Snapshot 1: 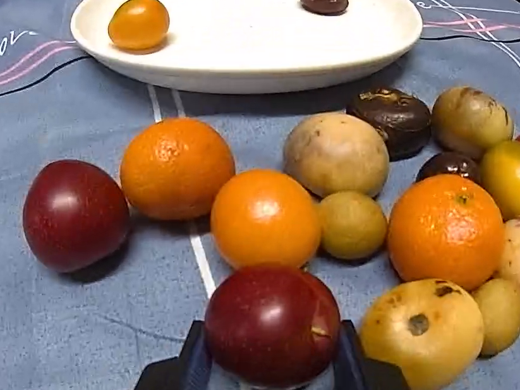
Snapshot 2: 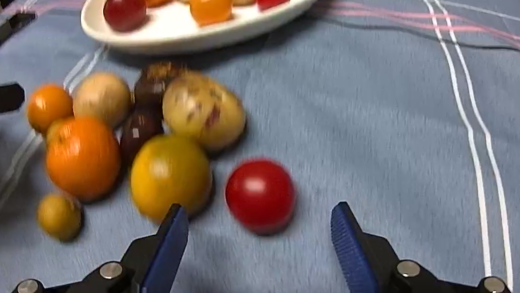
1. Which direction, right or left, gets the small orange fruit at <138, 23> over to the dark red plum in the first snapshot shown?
right
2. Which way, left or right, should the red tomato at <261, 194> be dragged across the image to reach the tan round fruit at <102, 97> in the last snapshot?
left
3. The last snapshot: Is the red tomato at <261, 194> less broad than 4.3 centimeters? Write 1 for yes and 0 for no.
1
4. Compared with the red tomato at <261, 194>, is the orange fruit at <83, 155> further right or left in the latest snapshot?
left
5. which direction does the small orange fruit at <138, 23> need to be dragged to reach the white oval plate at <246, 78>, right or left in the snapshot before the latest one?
right
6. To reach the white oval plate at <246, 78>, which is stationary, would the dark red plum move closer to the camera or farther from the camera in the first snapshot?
farther
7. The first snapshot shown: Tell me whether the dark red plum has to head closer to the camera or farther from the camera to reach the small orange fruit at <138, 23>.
farther
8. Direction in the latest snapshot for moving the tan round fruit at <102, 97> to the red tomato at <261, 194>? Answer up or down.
down
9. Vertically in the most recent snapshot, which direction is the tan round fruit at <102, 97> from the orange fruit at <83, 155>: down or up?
up
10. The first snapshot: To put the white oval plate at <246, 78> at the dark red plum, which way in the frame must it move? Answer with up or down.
down
